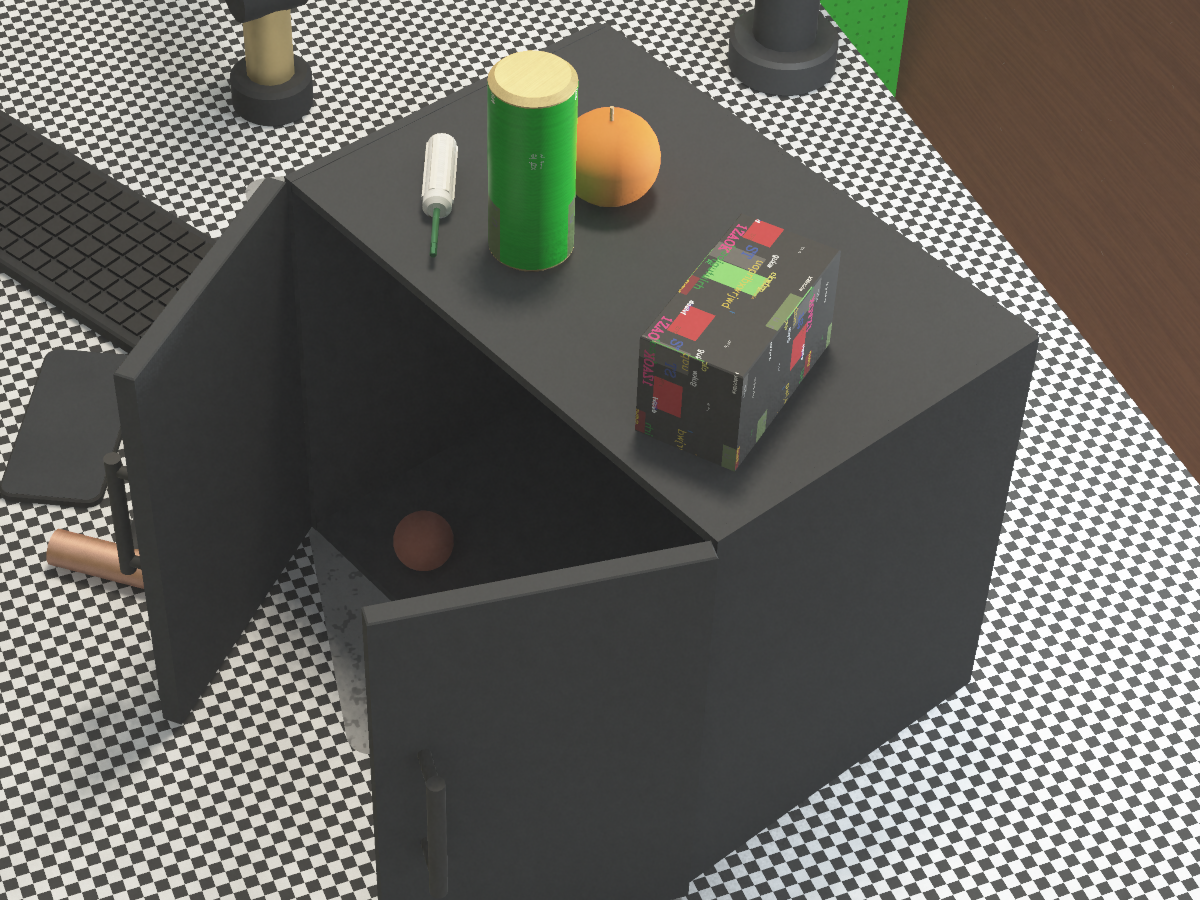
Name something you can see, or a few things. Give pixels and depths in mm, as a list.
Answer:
- phone (66,432): 1942 mm
- can (532,160): 1538 mm

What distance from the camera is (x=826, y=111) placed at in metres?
2.250

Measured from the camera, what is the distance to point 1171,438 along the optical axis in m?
3.170

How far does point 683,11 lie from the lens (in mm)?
2346

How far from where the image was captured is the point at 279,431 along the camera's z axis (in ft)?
5.820

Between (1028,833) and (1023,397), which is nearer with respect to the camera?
(1023,397)

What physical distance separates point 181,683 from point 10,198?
556mm

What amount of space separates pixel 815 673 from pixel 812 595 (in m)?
0.083

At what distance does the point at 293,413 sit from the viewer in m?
1.789

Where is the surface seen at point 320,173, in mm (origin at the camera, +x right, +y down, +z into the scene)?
(-178, -176, 1666)

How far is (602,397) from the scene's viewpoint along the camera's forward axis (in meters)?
1.530

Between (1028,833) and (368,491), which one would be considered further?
(368,491)

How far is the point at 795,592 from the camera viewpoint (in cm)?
155.0

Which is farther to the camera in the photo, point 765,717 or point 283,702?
point 283,702

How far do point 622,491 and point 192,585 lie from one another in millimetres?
357

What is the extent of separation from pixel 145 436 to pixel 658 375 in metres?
0.322

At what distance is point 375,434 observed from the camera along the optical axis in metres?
1.872

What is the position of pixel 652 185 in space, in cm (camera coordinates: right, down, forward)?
(3.3, -16.9, 166.7)
